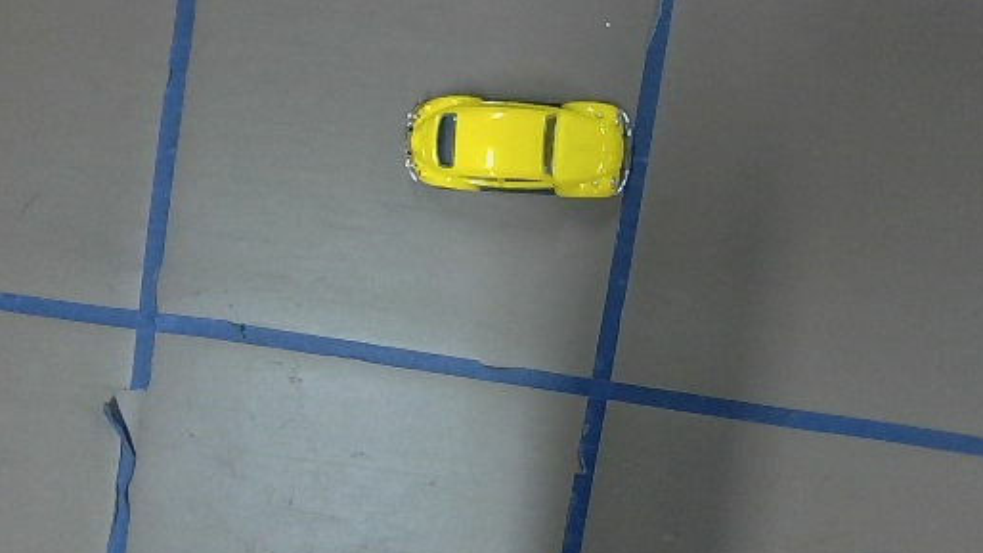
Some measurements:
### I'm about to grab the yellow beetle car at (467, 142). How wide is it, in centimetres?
4.3 centimetres or so.

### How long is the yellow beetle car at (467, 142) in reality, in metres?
I'd say 0.110 metres.

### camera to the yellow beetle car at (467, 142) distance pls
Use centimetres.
Roughly 42.6 centimetres from the viewpoint.

